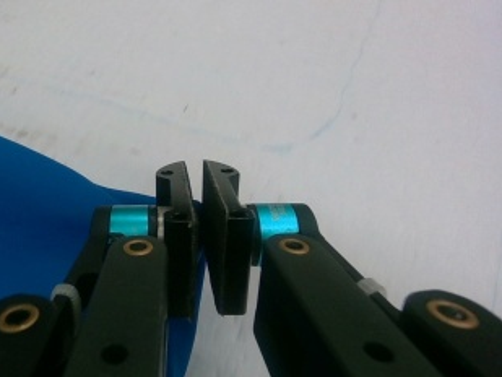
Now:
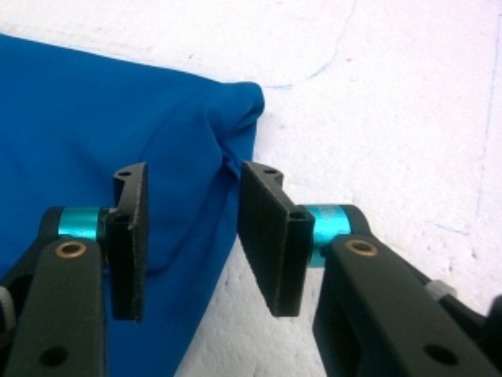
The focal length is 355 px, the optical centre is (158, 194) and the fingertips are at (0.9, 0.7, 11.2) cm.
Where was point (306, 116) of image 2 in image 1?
[305, 185]
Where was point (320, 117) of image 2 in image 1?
[321, 188]
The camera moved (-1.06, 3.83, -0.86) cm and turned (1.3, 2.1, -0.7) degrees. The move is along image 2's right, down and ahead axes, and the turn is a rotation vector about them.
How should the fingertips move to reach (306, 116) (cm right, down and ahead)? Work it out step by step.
Match in image 1: (305, 185)
Lens distortion: small
Without the rotation = (305, 185) rotated by (-1.3, -2.1, 0.7) degrees = (290, 195)
Shift in y = 195 - 116 = 79 px
Pixels from centre = 195 - 194 = 1 px
Depth = (focal length * move down - pixels from centre * move ahead) / shift = (355 * 3.83 - 1 * (-0.86)) / 79 = (1359.65 - (-0.86)) / 79 = 1360.51 / 79 = 17.2 cm
Right of the camera = (x - centre x) * depth / focal length = (306 - 158) * 17.2 / 355 = 7.2 cm
Down from the camera = (y - centre y) * depth / focal length = (116 - 194) * 17.2 / 355 = -3.8 cm
From the fingertips = (right, down, depth) - fingertips = (7.2, -3.8, 17.2) - (0.9, 0.7, 11.2) = (6.3, -4.5, 6.0) cm
Between the fingers? no
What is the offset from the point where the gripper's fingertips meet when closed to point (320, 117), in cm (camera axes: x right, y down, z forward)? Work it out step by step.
Match in image 1: (321, 188)
Lens distortion: small
Without the rotation = (321, 188) rotated by (-1.3, -2.1, 0.7) degrees = (306, 198)
Shift in y = 198 - 117 = 81 px
Pixels from centre = 198 - 194 = 4 px
Depth = (focal length * move down - pixels from centre * move ahead) / shift = (355 * 3.83 - 4 * (-0.86)) / 81 = (1359.65 - (-3.44)) / 81 = 1363.09 / 81 = 16.8 cm
Right of the camera = (x - centre x) * depth / focal length = (320 - 158) * 16.8 / 355 = 7.7 cm
Down from the camera = (y - centre y) * depth / focal length = (117 - 194) * 16.8 / 355 = -3.6 cm
From the fingertips = (right, down, depth) - fingertips = (7.7, -3.6, 16.8) - (0.9, 0.7, 11.2) = (6.8, -4.3, 5.6) cm
Between the fingers? no
